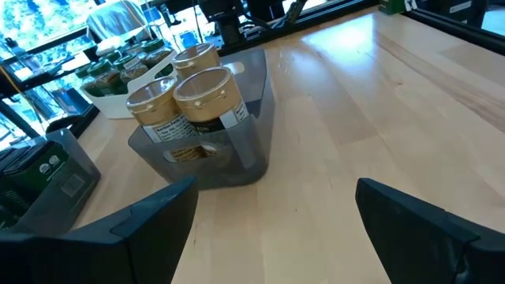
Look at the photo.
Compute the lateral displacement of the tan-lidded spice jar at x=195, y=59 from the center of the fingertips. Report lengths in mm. left by 81mm
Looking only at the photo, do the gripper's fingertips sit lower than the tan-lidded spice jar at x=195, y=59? yes
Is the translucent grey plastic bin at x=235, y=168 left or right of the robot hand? left
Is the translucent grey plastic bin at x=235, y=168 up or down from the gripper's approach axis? down
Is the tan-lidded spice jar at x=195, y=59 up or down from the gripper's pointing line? up
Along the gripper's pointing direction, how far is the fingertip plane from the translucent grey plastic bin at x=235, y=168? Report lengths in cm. 14.2cm
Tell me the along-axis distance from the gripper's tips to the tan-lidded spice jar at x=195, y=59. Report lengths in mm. 222mm
